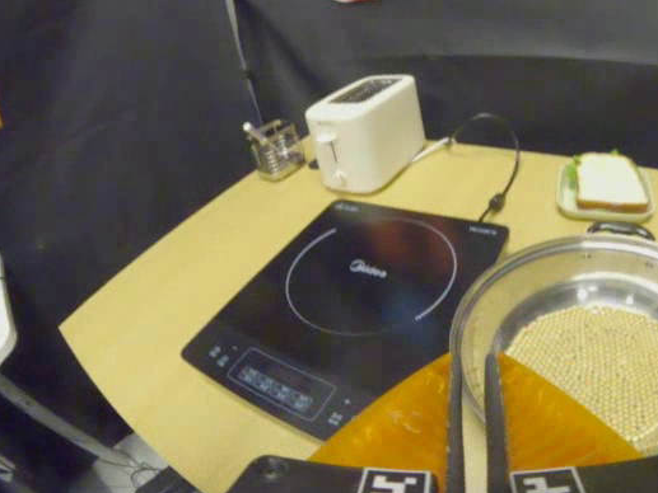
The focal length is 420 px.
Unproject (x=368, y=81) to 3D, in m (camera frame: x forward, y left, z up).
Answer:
(0.741, -0.062, 0.363)

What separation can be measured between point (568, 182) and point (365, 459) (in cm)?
60.7

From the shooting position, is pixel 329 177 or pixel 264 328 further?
pixel 329 177

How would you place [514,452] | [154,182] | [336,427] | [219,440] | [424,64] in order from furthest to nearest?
[154,182]
[424,64]
[219,440]
[336,427]
[514,452]

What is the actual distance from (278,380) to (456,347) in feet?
0.537

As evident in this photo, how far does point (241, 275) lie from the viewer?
22.63 inches

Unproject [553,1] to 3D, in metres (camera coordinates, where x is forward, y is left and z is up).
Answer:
(0.540, -0.378, 0.518)

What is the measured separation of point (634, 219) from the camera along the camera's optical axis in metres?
0.447

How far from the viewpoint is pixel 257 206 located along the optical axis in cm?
71.7

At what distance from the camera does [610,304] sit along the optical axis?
35.8cm

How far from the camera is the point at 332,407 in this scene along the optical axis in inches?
12.75

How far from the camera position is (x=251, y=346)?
0.395 meters

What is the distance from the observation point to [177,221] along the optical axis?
1044 millimetres

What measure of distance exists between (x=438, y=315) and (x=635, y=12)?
0.691 m

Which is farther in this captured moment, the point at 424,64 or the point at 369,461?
the point at 424,64

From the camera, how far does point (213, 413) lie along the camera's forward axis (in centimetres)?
39.9

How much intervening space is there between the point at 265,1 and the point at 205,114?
344 millimetres

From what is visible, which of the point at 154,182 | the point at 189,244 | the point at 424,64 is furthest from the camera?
the point at 154,182

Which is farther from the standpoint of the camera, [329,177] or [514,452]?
[329,177]

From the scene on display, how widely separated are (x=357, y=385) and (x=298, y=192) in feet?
1.505

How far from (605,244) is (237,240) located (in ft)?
1.702

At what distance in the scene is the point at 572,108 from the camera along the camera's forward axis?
0.650m

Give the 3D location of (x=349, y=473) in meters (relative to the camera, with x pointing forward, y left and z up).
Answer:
(0.077, 0.000, -0.056)
